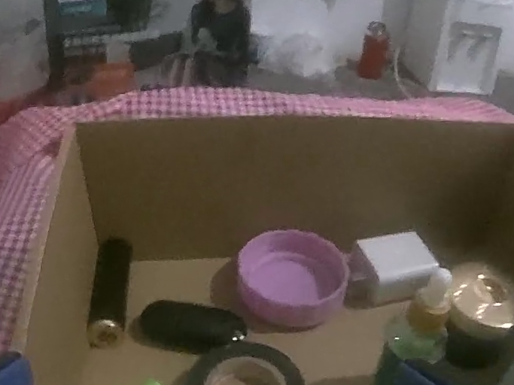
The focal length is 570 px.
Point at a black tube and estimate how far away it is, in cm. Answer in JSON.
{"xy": [109, 289], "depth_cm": 34.2}
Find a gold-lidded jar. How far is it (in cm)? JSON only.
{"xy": [486, 298], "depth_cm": 30.0}
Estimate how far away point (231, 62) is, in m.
1.183
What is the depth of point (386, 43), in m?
1.680
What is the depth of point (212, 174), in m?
0.351
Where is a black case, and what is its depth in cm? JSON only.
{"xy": [189, 326], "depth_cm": 32.6}
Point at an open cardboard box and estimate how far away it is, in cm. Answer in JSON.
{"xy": [287, 151], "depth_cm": 34.5}
